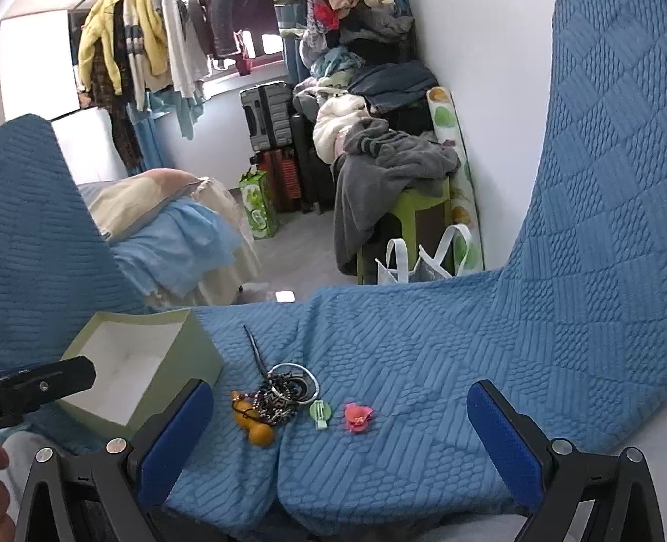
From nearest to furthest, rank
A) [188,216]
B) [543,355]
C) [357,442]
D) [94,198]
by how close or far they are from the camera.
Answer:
[357,442]
[543,355]
[94,198]
[188,216]

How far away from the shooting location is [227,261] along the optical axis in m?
0.859

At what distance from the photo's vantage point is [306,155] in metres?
1.583

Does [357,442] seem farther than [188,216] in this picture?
No

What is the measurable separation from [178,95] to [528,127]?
1845mm

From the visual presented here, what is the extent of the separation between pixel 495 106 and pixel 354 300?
2.022ft

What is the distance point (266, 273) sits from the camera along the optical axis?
138.4 centimetres

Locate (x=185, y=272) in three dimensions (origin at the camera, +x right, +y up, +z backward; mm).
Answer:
(-383, 0, -715)

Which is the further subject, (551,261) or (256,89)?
(256,89)

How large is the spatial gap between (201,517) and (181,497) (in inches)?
1.47

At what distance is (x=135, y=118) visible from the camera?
4.790 feet

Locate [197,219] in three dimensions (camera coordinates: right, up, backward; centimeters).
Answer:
(-37.5, 14.6, -76.4)

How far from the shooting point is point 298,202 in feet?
6.076

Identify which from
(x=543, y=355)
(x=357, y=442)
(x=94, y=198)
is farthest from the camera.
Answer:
(x=94, y=198)

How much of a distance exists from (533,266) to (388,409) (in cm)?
29.1

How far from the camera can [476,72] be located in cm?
65.4

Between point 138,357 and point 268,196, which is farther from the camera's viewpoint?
point 268,196

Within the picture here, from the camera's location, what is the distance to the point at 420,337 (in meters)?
0.409

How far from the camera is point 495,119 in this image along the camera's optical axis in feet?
2.055

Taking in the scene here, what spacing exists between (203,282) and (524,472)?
0.889 meters

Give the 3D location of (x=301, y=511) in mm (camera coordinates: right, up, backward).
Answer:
(-34, -245, -236)

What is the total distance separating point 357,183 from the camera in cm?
84.2

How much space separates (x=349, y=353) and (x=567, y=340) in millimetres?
298
